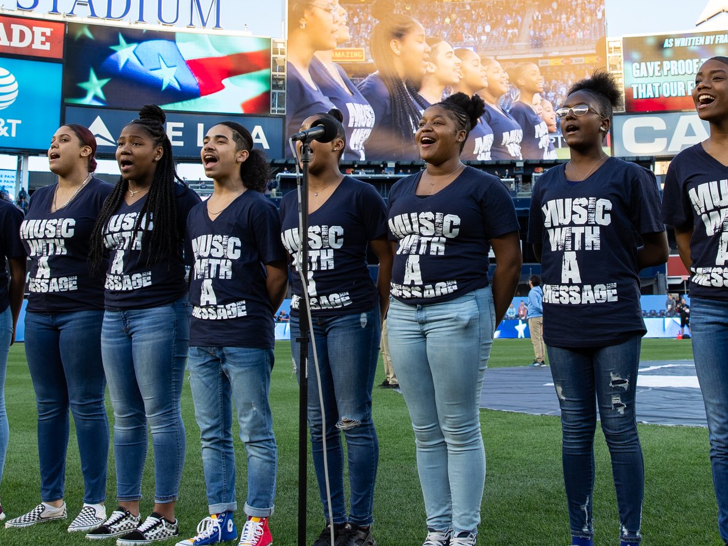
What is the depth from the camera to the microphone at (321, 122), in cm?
416.4
